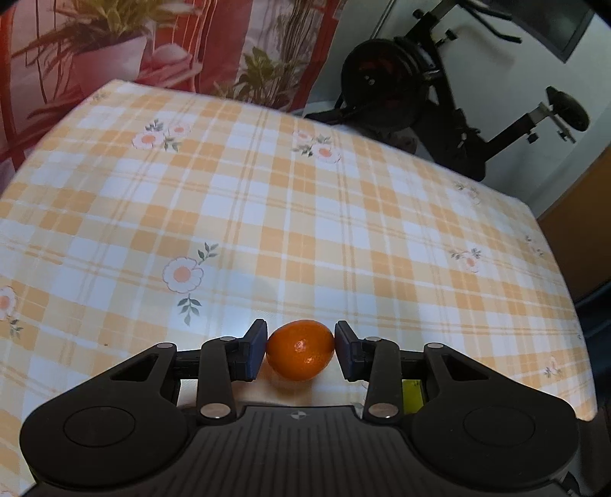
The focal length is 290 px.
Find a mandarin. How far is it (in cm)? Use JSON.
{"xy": [300, 349], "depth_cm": 14.5}
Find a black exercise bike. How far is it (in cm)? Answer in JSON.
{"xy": [389, 78], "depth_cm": 103.4}
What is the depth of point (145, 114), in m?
0.288
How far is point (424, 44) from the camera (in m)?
0.851
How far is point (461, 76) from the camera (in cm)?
100.3
